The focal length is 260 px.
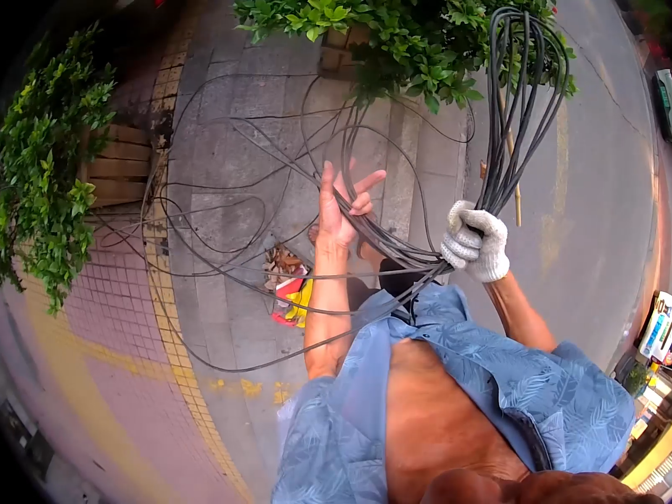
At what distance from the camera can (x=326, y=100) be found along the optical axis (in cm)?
127.3

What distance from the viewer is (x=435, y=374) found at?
0.895 ft

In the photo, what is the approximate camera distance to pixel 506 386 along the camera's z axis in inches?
7.66

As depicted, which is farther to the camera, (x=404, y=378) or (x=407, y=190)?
(x=407, y=190)

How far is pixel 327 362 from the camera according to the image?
1.336 feet

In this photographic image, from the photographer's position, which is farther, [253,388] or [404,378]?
[253,388]

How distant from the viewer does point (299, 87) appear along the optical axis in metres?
1.222

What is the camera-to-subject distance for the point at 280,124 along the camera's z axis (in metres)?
1.224

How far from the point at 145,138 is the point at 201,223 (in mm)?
691

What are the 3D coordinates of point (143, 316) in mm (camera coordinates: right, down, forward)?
(-1452, 474, 1493)

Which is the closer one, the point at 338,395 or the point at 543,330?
the point at 338,395

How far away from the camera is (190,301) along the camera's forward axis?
4.927ft

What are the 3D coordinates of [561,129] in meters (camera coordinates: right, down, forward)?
(1.949, -1.101, 1.422)

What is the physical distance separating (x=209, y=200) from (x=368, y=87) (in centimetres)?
108.2

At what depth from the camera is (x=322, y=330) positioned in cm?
43.8

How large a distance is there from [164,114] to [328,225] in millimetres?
1511

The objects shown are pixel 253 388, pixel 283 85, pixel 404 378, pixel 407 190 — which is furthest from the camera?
pixel 253 388

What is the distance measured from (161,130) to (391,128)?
55.53 inches

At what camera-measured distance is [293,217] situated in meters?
1.376

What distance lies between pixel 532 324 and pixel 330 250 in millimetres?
395

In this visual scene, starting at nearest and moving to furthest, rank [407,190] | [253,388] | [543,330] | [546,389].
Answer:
1. [546,389]
2. [543,330]
3. [407,190]
4. [253,388]

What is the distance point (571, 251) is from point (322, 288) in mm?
2524

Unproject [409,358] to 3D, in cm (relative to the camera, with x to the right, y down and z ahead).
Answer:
(10.7, 16.1, 35.3)
